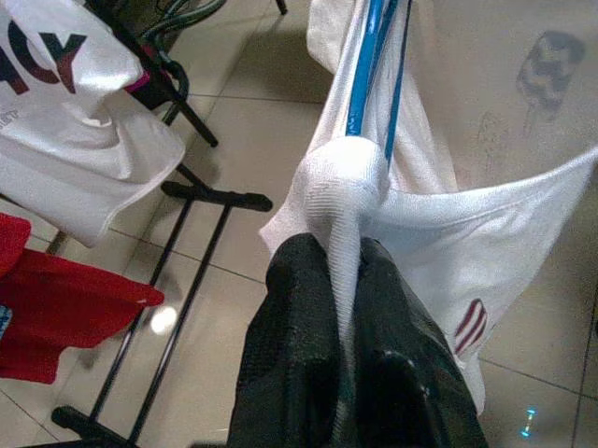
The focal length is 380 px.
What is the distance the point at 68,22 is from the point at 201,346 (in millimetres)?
700

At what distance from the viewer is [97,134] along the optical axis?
2.312 feet

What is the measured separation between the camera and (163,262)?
41.92 inches

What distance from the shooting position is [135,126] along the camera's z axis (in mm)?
741

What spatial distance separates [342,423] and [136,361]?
1048 mm

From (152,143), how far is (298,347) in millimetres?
811

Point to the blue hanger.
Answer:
(373,65)

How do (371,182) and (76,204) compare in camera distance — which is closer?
(371,182)

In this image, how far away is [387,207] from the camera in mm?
97

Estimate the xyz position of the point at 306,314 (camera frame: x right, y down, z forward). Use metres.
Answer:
(0.001, 0.015, 0.063)

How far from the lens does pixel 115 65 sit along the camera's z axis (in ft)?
2.009

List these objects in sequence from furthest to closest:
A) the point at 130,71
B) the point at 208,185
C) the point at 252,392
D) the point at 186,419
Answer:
the point at 208,185 → the point at 186,419 → the point at 130,71 → the point at 252,392

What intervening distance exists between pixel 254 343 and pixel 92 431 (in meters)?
1.065

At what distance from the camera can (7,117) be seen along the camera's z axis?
2.046 feet

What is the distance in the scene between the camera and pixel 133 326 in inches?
39.84

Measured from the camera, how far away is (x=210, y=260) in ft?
3.322

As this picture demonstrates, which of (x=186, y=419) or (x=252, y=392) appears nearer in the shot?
(x=252, y=392)

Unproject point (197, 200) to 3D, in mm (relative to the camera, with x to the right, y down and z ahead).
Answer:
(-307, -74, 1110)
